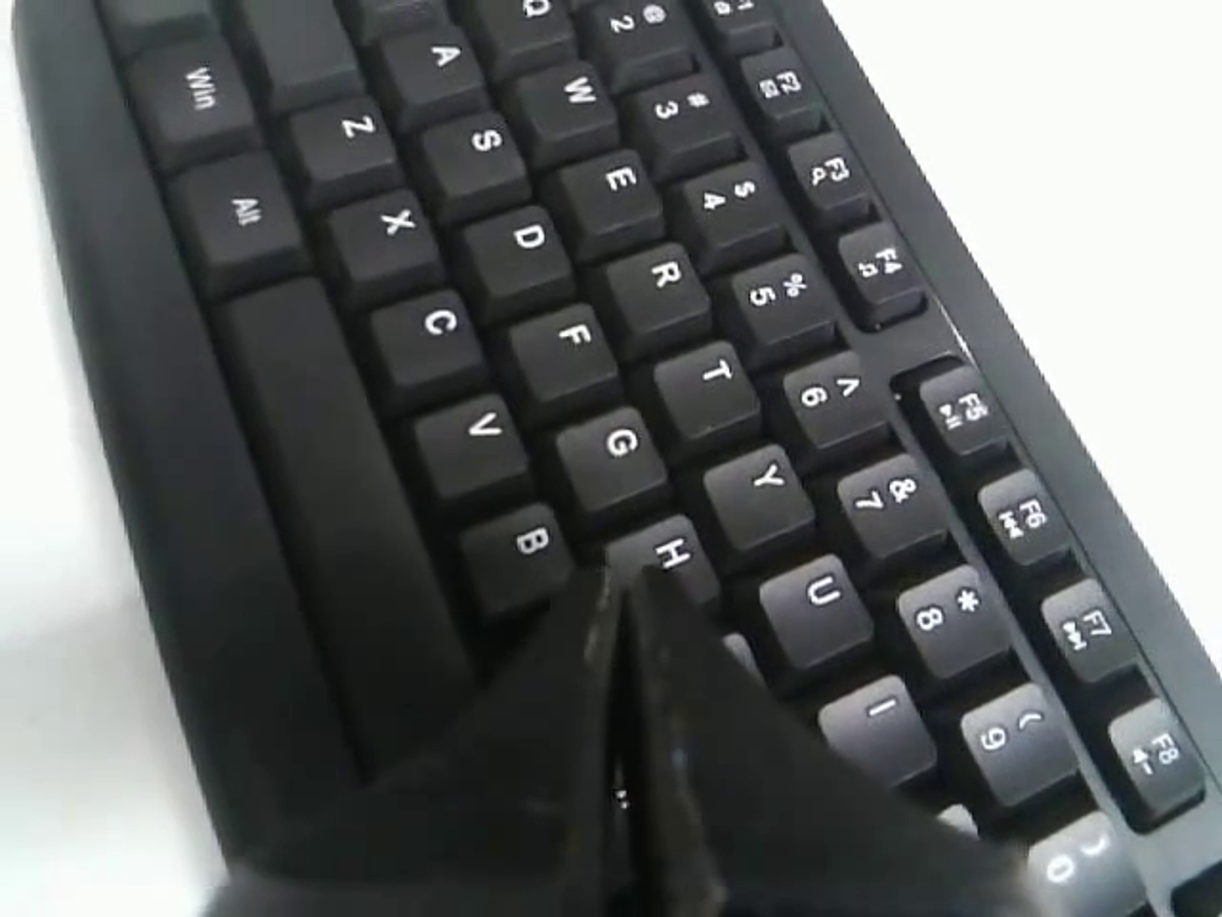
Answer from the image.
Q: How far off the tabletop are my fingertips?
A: around 3.1 centimeters
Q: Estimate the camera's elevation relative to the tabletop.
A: around 15.4 centimeters
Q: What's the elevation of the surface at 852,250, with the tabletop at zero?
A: around 2.0 centimeters
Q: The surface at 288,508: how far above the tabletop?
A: around 1.5 centimeters
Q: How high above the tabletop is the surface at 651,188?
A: around 1.8 centimeters
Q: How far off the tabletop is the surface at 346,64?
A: around 1.6 centimeters
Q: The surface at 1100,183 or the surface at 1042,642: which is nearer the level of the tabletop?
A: the surface at 1100,183
